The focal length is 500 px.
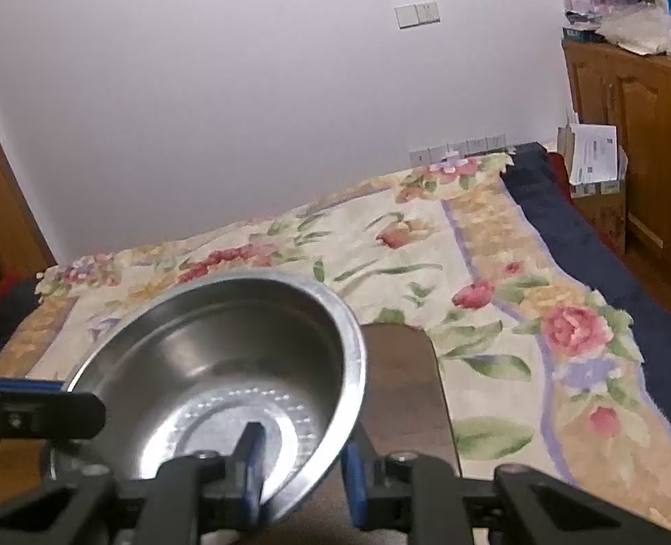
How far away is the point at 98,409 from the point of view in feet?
0.566

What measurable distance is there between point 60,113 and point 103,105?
0.735 ft

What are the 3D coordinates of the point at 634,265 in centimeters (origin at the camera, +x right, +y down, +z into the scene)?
(109.5, -4.9, 162.5)

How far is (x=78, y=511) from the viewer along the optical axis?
0.226 feet

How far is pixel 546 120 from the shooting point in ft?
6.414

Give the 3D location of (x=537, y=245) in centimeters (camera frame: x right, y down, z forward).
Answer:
(37.9, -5.6, 90.1)

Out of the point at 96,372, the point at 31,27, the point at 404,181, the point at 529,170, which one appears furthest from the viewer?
the point at 31,27

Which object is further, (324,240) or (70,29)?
(70,29)

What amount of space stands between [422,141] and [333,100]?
40.1 cm

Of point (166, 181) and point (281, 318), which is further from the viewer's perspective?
point (166, 181)

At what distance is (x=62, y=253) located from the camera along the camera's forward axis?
2273 millimetres

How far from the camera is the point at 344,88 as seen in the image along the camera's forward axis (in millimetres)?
1934

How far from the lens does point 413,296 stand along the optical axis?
87.4cm

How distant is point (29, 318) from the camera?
46.53 inches

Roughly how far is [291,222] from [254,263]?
21.2cm

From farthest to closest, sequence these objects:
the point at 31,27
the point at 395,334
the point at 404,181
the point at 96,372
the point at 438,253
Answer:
1. the point at 31,27
2. the point at 404,181
3. the point at 438,253
4. the point at 395,334
5. the point at 96,372

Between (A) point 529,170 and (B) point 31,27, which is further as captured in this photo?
(B) point 31,27

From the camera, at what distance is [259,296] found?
0.619ft

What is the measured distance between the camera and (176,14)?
176.9 centimetres

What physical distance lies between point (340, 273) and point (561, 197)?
0.568 m

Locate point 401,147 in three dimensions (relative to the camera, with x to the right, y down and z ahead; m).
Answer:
(0.274, -0.518, 2.042)

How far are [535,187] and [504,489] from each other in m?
1.152

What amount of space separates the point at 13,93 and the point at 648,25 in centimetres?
253.7
